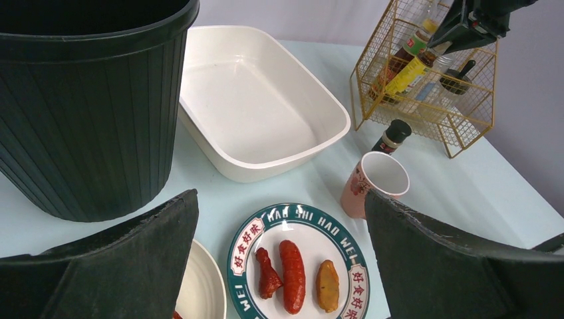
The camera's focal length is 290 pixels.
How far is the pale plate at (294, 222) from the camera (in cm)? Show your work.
Physical size ≈ 19.8 cm
Opposite edges: (227, 261), (364, 261)
Size in pixels = 364 − 227 = 137 px
Distance from the camera = focal length × physical size ÷ size in pixels = 290 × 19.8 ÷ 137 = 41.9 cm
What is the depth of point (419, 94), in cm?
63.2
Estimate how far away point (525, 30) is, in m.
0.721
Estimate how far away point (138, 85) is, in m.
0.234
